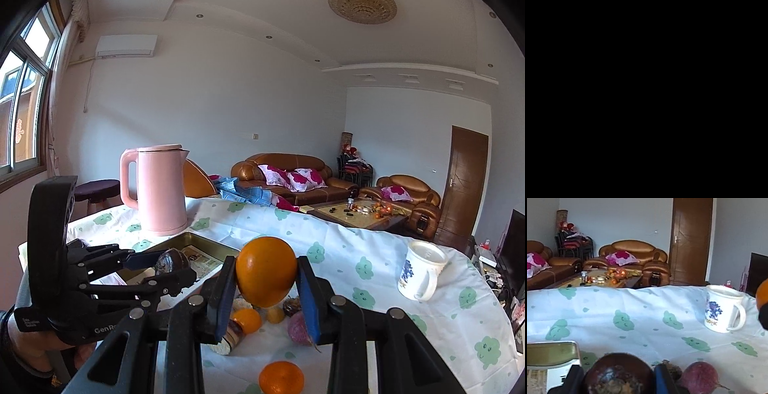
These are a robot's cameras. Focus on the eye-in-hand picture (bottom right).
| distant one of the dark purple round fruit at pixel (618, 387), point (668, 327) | Point (668, 327) |
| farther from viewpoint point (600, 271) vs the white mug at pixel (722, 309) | Point (600, 271) |
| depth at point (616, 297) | 0.48 metres |
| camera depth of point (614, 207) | 4.15 metres |
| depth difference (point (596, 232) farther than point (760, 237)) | 2.19 metres |
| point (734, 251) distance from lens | 3.05 metres |
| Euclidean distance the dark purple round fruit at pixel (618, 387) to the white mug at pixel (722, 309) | 0.40 metres |
